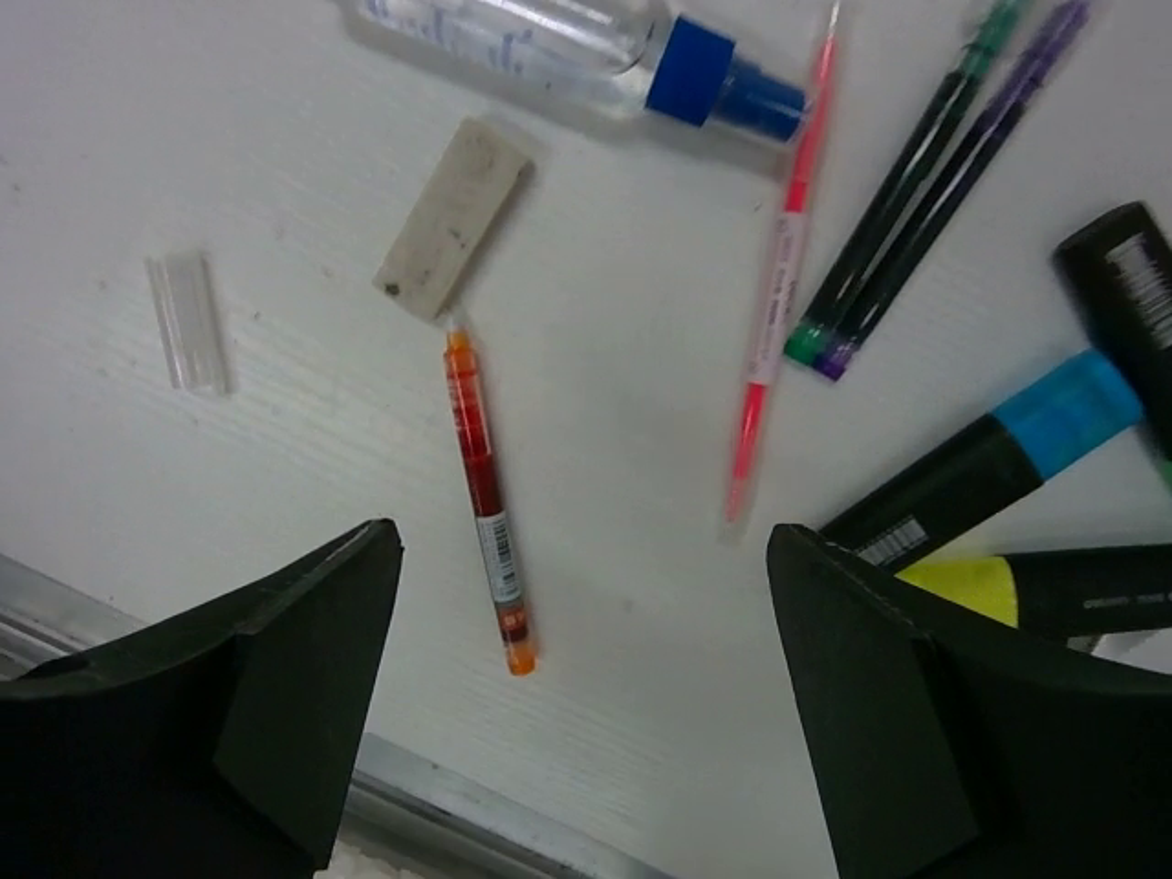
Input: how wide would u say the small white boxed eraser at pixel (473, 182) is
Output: 2.1 cm, roughly.
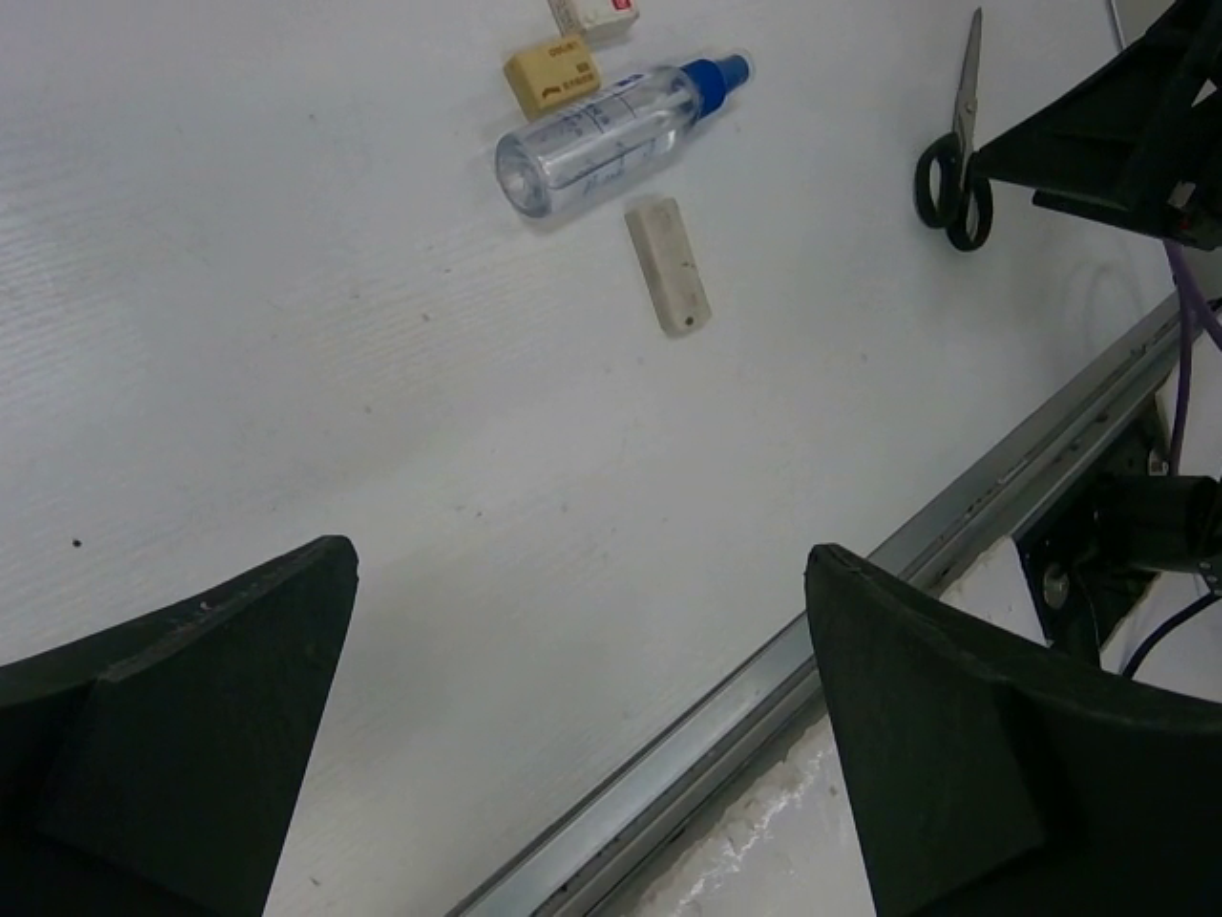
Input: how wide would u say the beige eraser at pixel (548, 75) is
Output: 2.2 cm, roughly.
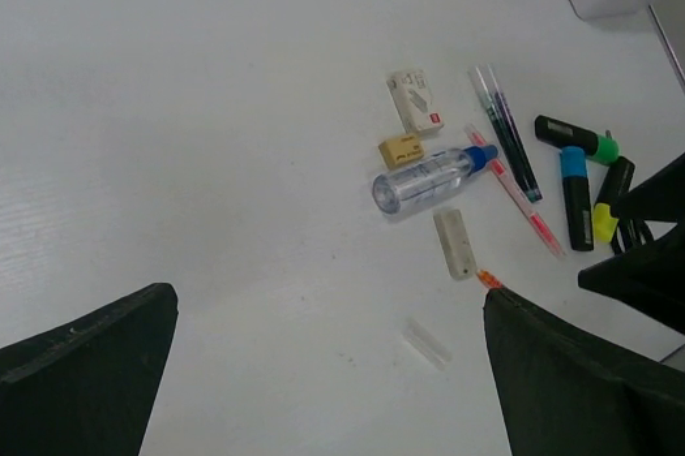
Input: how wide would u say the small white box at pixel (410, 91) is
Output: 3.3 cm, roughly.
